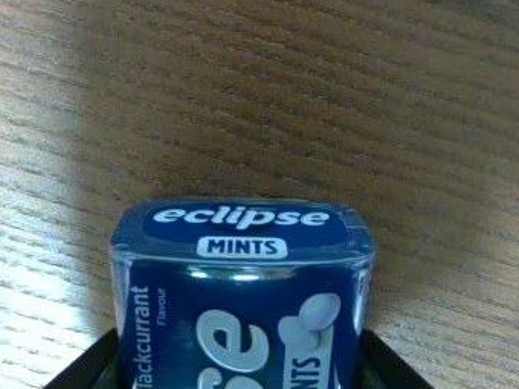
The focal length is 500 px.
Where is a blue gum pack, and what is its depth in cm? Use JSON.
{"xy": [241, 270], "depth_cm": 7.0}
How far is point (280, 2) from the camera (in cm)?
8.2
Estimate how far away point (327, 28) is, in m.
0.08
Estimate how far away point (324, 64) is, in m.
0.09
